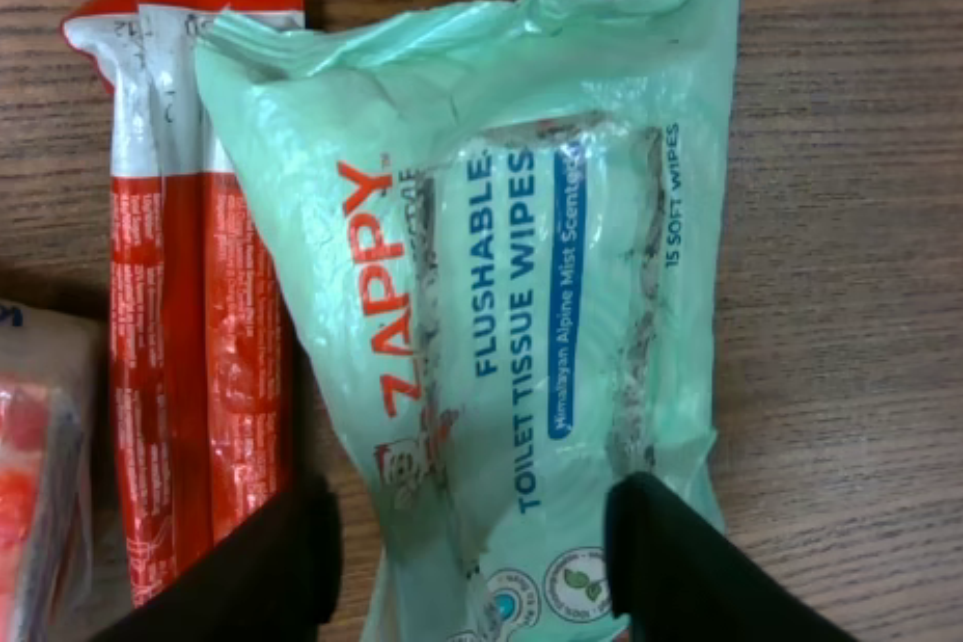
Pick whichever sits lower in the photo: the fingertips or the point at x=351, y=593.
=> the point at x=351, y=593
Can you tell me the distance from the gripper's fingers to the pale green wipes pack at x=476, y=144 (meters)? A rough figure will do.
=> approx. 0.05 m
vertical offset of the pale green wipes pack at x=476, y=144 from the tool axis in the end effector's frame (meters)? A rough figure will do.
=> up by 0.05 m
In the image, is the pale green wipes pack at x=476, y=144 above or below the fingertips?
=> above
